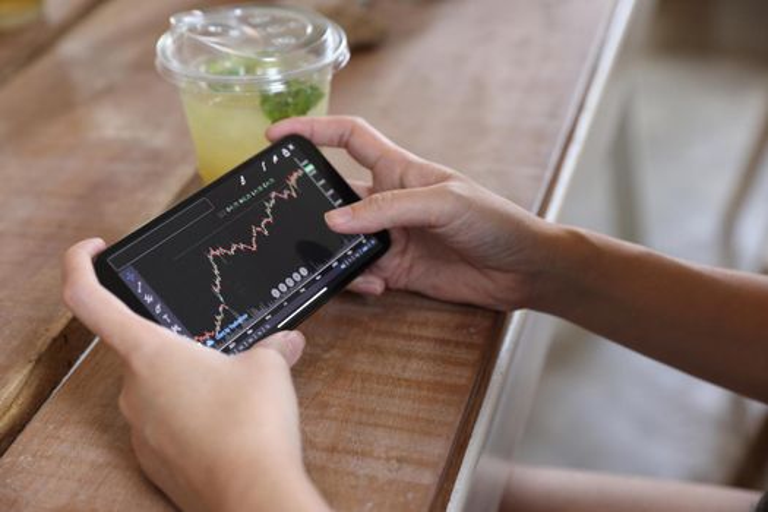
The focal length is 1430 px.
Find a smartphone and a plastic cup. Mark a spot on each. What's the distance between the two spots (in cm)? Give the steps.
Smartphone: at (245, 252), depth ≈ 71.2 cm
Plastic cup: at (247, 75), depth ≈ 78.3 cm
Offset across the image ≈ 9.8 cm
Depth offset = 78.3 - 71.2 = 7.1 cm
Total distance = sqrt(offset across the image^2 + depth offset^2) = sqrt(9.8^2 + 7.1^2) = 12.1 cm
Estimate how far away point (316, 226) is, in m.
0.733
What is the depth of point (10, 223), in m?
0.822
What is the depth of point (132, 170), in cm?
86.7
